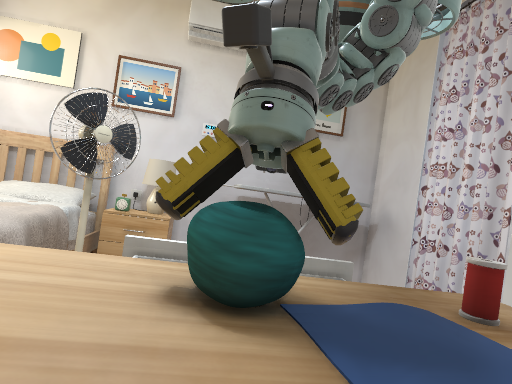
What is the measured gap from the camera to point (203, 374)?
0.440 ft

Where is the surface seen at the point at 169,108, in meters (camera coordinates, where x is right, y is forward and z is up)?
(-0.718, 2.809, 0.693)

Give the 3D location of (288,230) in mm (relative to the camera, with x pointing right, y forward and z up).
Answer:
(21, 219, -25)

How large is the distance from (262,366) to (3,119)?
127.05 inches

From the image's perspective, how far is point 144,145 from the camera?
2.79 metres

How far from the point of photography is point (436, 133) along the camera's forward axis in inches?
93.23

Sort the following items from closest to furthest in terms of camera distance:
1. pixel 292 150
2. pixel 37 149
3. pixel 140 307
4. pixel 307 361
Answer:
pixel 307 361 < pixel 140 307 < pixel 292 150 < pixel 37 149

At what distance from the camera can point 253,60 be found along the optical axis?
233 mm

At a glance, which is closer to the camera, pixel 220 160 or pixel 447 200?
pixel 220 160

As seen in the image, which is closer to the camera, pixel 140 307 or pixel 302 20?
pixel 140 307

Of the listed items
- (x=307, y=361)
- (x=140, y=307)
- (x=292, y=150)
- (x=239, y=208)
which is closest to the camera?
(x=307, y=361)

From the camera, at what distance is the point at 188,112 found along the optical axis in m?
2.85

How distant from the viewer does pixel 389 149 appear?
9.684 feet

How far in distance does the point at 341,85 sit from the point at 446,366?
0.38m

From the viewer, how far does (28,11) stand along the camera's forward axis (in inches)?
104.19

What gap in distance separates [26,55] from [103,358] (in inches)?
127.30

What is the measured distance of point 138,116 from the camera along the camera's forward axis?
9.132 feet

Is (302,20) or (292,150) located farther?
(302,20)

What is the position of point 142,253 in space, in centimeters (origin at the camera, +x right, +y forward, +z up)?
(-20.7, 61.8, -11.2)

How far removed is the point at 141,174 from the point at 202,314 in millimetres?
2759

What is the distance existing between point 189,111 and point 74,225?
1.30 meters

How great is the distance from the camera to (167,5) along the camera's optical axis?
2809 mm

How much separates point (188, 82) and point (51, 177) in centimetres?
132.3
